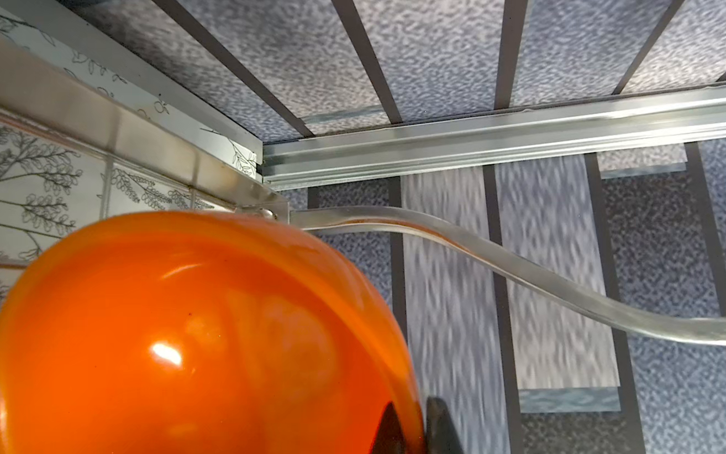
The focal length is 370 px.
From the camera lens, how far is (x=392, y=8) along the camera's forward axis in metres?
0.200

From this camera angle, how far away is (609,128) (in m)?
0.279

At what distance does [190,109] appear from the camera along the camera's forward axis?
26.7cm

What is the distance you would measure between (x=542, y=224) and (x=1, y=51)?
33.2cm

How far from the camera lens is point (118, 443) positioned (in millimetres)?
121

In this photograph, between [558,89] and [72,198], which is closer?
[72,198]

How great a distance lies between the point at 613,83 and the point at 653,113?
0.151ft

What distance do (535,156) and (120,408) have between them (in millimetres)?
324

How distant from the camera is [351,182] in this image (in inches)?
15.07

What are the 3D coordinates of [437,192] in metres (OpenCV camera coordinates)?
(0.075, -0.031, 0.351)

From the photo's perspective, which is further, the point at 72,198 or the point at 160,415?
the point at 72,198

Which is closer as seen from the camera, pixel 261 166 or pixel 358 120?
pixel 358 120

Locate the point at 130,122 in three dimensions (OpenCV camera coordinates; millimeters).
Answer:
(-71, -31, 124)

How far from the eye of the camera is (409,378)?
0.080 metres

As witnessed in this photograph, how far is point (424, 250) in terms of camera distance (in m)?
0.346

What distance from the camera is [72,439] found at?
11.6 cm

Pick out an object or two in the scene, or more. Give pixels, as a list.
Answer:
- orange bowl (197, 369)

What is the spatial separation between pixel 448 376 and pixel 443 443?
0.266 m
